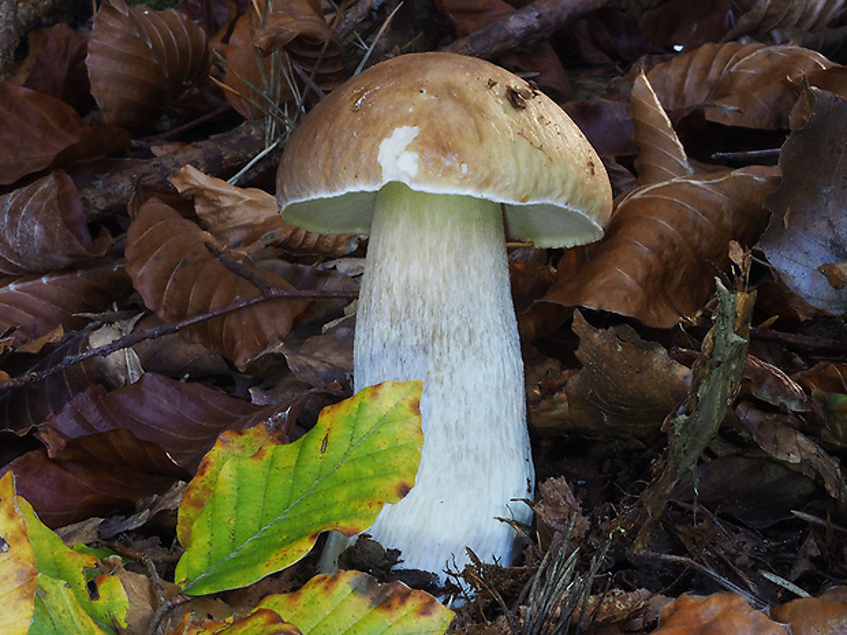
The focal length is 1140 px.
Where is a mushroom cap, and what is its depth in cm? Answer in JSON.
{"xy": [444, 149], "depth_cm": 28.3}
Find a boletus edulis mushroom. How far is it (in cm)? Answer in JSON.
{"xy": [446, 271], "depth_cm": 32.2}
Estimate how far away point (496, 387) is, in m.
0.326
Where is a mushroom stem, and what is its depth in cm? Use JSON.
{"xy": [458, 370], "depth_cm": 32.2}
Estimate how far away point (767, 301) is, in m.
0.361
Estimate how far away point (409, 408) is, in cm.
26.2
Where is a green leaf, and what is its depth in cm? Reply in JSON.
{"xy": [302, 488], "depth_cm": 25.8}
